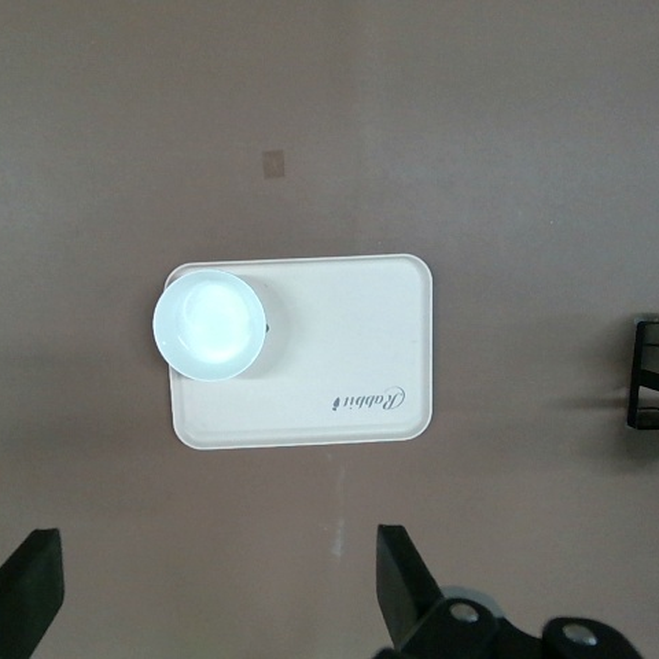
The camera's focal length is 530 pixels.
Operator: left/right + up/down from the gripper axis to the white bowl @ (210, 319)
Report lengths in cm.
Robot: left: 4.1 centimeters, up: 4.2 centimeters
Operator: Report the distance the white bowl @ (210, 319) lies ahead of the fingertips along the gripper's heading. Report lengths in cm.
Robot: 43.9 centimeters
